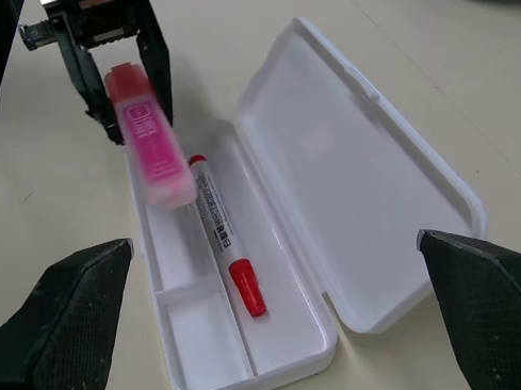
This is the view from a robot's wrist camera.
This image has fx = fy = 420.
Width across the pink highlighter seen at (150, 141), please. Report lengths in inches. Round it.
1 inch
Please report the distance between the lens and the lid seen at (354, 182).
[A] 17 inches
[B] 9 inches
B
